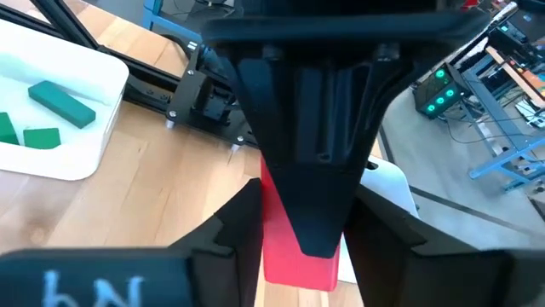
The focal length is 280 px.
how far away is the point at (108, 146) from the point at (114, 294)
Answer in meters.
0.373
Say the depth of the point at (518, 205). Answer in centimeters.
272.9
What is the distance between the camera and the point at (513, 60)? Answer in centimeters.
276.7
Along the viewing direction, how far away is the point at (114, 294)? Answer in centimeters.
3.6
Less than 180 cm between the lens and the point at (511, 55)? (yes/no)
No
